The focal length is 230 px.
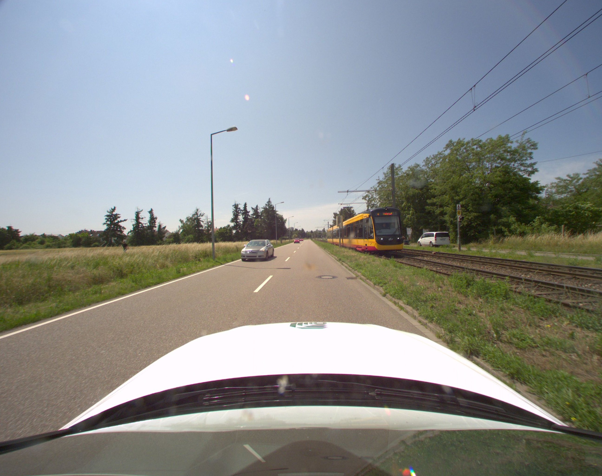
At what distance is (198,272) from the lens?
10.7 meters

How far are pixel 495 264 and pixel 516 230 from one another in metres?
17.4

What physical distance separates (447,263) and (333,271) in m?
5.86

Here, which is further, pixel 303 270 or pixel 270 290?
pixel 303 270

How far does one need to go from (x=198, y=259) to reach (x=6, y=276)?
8.32m

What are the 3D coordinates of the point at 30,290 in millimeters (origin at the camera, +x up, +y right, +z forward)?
(-1338, -6937, 5682)

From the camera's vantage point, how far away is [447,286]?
527 cm

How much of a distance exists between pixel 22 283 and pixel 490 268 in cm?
1492

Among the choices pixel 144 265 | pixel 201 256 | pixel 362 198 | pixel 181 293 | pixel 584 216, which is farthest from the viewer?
pixel 362 198

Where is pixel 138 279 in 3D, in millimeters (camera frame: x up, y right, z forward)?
(-1459, -5736, 7747)

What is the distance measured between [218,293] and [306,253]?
1670 cm

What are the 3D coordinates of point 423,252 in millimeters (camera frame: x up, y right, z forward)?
(-1322, 10124, 19227)

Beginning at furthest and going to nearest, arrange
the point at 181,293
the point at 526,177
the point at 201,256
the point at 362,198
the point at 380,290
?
the point at 362,198, the point at 526,177, the point at 201,256, the point at 181,293, the point at 380,290

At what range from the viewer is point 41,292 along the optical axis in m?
5.83

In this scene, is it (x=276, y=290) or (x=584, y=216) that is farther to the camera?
(x=584, y=216)

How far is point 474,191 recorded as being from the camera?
24.6 meters

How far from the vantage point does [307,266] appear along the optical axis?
12.3 m

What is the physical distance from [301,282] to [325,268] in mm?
3871

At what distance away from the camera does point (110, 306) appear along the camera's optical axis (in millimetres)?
5404

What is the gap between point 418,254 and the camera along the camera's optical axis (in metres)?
17.0

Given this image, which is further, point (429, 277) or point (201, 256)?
point (201, 256)

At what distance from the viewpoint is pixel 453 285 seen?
5030mm

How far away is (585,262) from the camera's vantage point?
9.07 m
